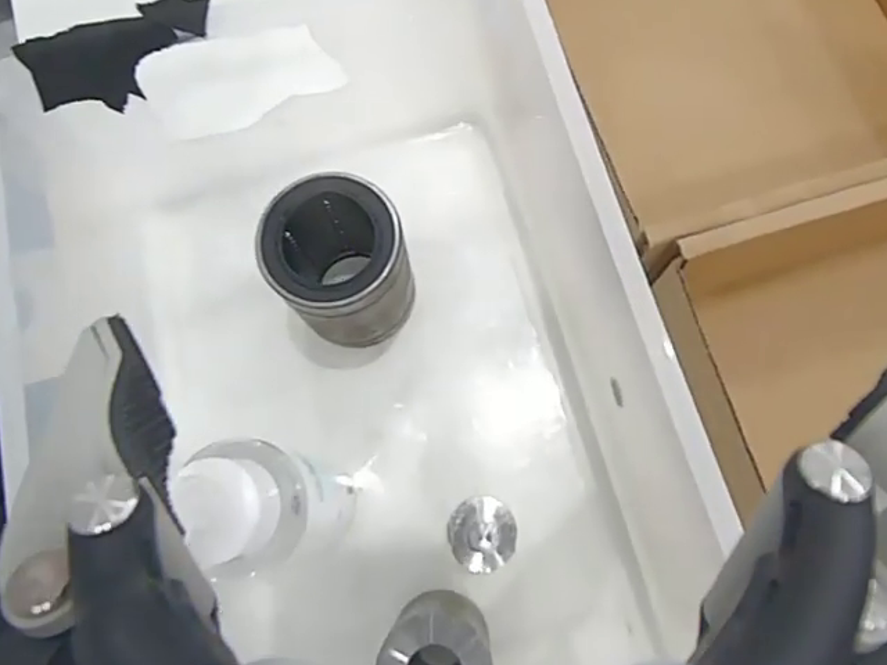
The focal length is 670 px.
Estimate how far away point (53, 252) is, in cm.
22.4
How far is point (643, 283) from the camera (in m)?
0.20
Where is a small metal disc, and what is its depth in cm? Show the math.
Pixel: (481, 534)
Opposite edges: (482, 496), (482, 574)
Size in the image = 574 - 496 = 78 px
Physical size ≈ 3.0 cm
Distance = focal length · physical size / size in the image = 670 · 3.0 / 78 = 25.8 cm
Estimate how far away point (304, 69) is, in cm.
25.7
